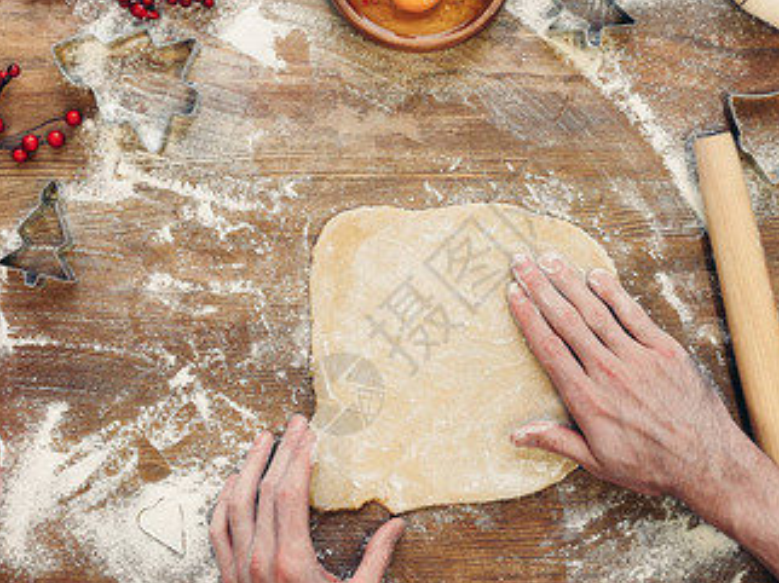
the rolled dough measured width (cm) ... 19
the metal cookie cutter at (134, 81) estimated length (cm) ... 10
